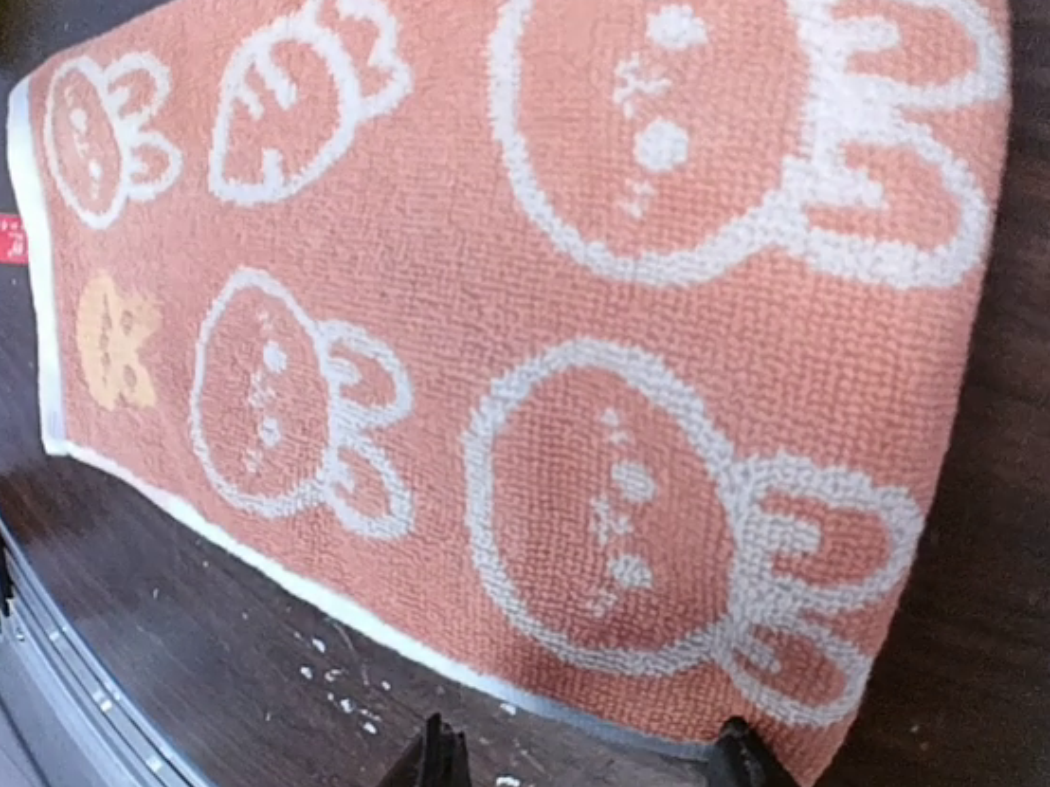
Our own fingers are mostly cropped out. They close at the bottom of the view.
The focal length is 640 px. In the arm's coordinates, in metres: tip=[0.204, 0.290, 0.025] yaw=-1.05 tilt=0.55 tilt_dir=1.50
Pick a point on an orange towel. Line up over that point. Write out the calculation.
Orange towel: pixel (518, 296)
Going straight down, the gripper lands at: (601, 734)
Gap right in the picture ≈ -0.009 m
Gap up in the picture ≈ 0.070 m
Picture right, in the arm's axes = (cos(yaw), sin(yaw)) = (cos(-1.05), sin(-1.05)) = (0.498, -0.867)
Picture up, in the arm's axes = (-sin(yaw), cos(yaw)) = (0.867, 0.498)
Move = gap right · picture right + gap up · picture up = -0.009 · (0.498, -0.867) + 0.070 · (0.867, 0.498) = (0.056, 0.043) m
New position = tip + move = (0.204, 0.290) + (0.056, 0.043) = (0.260, 0.333) m
Length of the move = √(0.056² + 0.043²) = 0.071 m
Already lined up (within 0.02 m)? 0.071 ≥ 0.02, so no
